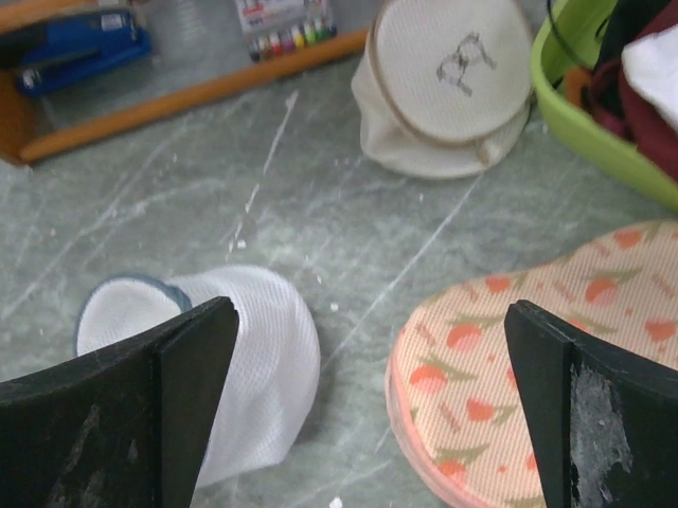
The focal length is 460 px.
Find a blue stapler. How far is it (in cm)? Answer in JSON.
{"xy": [71, 47], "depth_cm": 47.7}
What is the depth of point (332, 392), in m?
0.391
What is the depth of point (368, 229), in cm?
43.4
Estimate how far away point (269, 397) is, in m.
0.316
